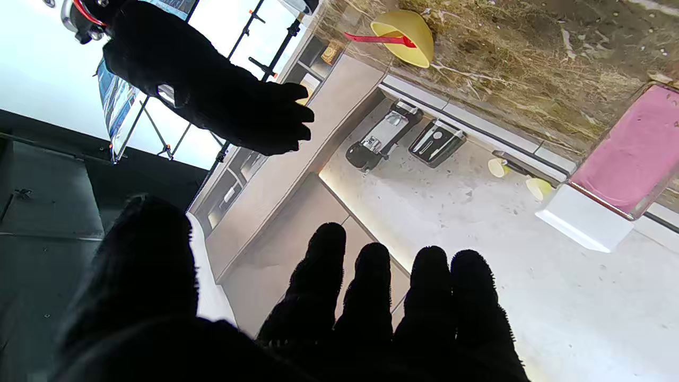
What's the distance to point <416, 222> from the camera position? Reply in plain English.
0.607m.
Estimate how far from the lens the bowl located at <403, 31> is. Reply in plain English.
I'd say 0.376m.
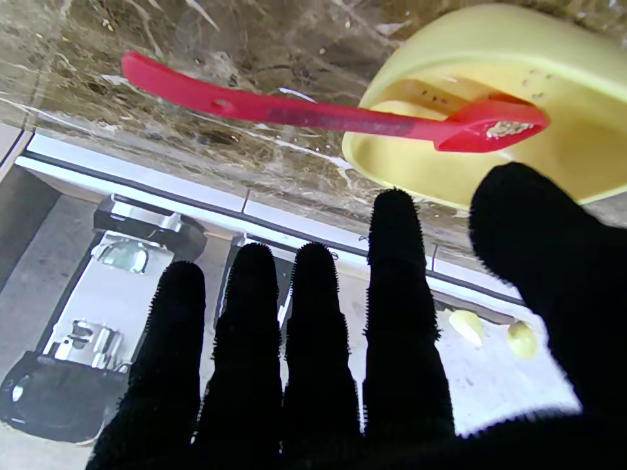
What's the distance to point <128, 257> from the camera position? Reply in plain English.
0.372m.
Estimate how far from the lens the red scoop located at <307, 114> is. Reply in plain English.
I'd say 0.102m.
